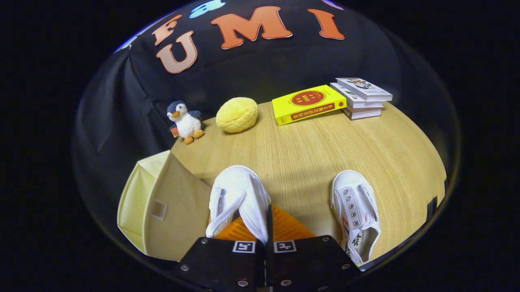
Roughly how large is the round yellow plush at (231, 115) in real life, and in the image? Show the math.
Actual size ≈ 15.1 cm
Edge pixels: (216, 115), (258, 115)
Apparent size = 258 - 216 = 42 px
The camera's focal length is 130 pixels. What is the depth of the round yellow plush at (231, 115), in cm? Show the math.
Depth = focal length · actual size / apparent size = 130 · 15.1 / 42 = 46.7 cm
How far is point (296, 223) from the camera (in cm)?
9.7
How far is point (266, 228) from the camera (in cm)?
9.3
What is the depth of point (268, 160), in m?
0.37
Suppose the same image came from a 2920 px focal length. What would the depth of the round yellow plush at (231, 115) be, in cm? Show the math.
Depth = focal length · actual size / apparent size = 2920 · 15.1 / 42 = 1049.8 cm
